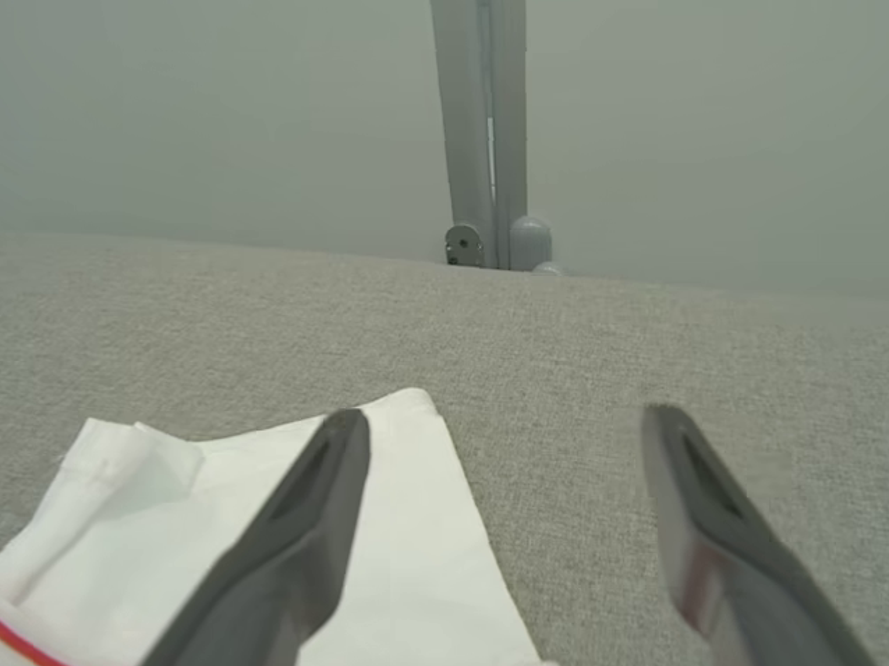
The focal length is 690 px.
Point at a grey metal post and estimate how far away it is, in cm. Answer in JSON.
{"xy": [470, 68], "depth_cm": 55.9}
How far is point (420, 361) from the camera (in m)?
0.277
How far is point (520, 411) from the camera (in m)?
0.247
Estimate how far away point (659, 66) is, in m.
0.528
